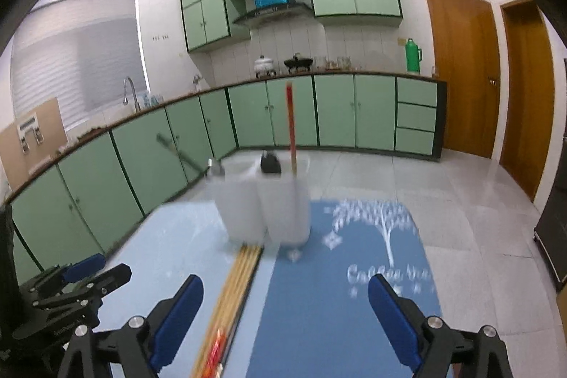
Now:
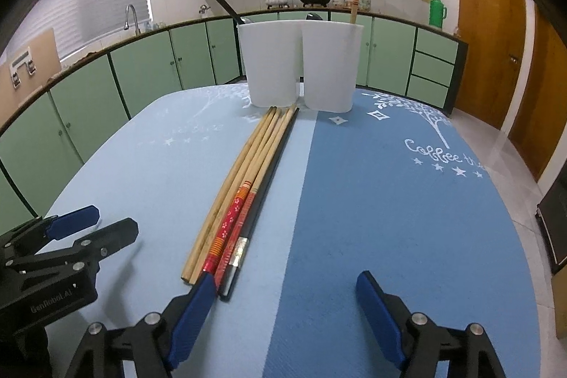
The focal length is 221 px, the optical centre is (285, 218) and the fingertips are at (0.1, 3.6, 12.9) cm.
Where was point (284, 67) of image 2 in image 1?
[248, 214]
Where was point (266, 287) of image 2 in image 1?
out of view
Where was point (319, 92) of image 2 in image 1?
[278, 231]
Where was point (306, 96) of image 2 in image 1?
[269, 230]
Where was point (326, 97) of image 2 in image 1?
[284, 235]
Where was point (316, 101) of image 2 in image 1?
[277, 235]
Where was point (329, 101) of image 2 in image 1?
[287, 237]
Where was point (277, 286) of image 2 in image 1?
out of view
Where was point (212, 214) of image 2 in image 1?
[202, 348]
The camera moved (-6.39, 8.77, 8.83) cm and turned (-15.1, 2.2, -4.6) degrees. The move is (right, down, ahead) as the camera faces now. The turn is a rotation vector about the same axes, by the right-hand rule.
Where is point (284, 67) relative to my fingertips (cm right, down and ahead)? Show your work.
In image 1: (248, 214)
Lens distortion: too large to triangulate
Estimated depth ~ 22.6 cm
Right of the camera ~ -0.1 cm
Down from the camera ~ -18.5 cm
From the fingertips = (right, down, depth) - fingertips = (-0.1, -18.5, 22.6) - (0.1, 3.6, 12.9) = (-0.2, -22.1, 9.7) cm
Would the fingertips close on that exact spot? no
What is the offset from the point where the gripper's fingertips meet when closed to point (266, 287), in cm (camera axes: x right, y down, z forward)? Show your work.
In image 1: out of view, so can't triangulate
Estimated depth ~ 12.1 cm
Right of the camera = (x - centre x) * depth / focal length = (266 - 285) * 12.1 / 221 = -1.0 cm
Down from the camera = (y - centre y) * depth / focal length = (287 - 218) * 12.1 / 221 = 3.8 cm
From the fingertips = (right, down, depth) - fingertips = (-1.0, 3.8, 12.1) - (0.1, 3.6, 12.9) = (-1.1, 0.2, -0.8) cm
Would the fingertips close on that exact spot? yes
